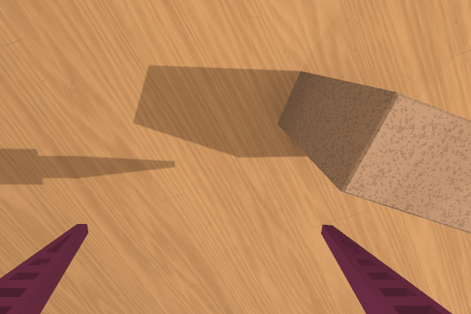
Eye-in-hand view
Lining the jaws up with the box at (384, 147) requires a translation of 6.0 centimetres right and 4.4 centimetres up.
The straight-line distance between the gripper tips and pixel (325, 13) is 14.1 centimetres.
Laterally, pixel (41, 193) lies away from the gripper tips by 12.1 centimetres left.
Pointing the fingers straight at pixel (150, 73) calls for a shift of 3.5 centimetres left and 6.1 centimetres up.
